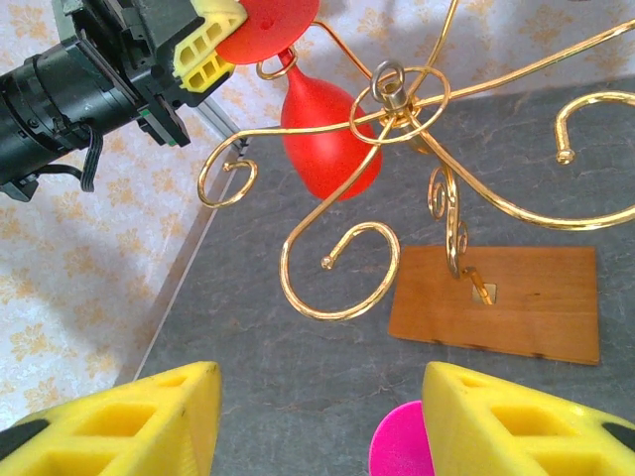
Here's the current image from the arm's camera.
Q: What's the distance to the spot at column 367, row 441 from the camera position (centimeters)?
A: 44.1 cm
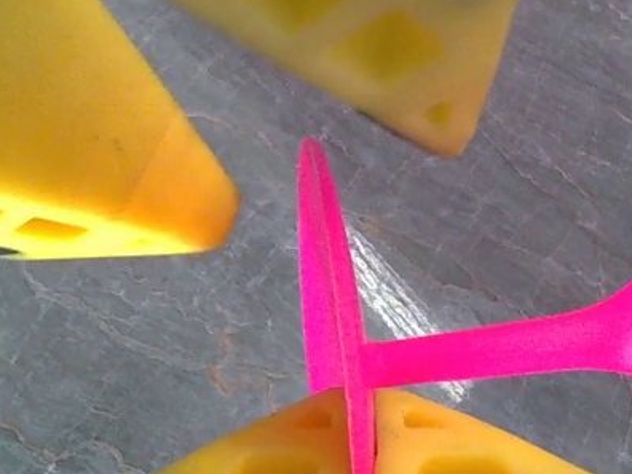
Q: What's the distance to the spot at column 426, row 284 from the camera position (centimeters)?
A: 29.1 cm
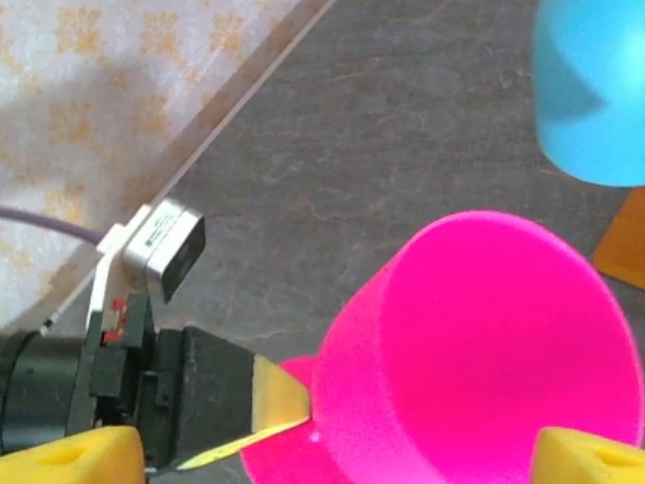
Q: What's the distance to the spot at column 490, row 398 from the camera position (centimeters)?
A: 19.7 cm
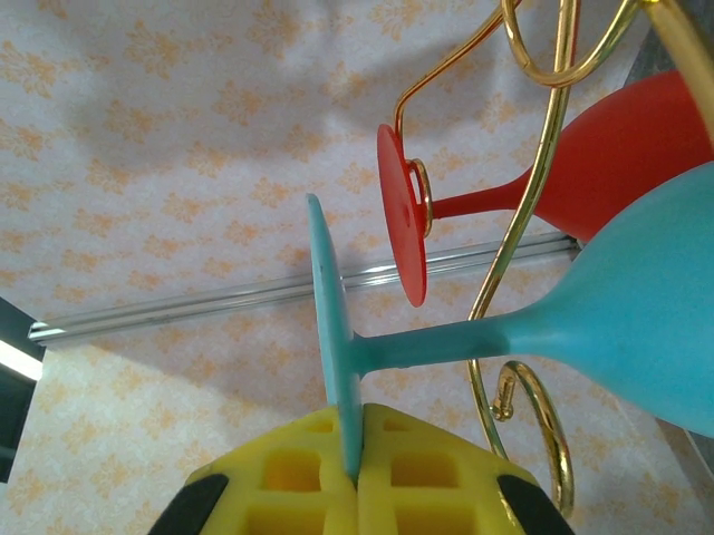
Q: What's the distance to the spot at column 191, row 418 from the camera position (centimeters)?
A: 67.0 cm
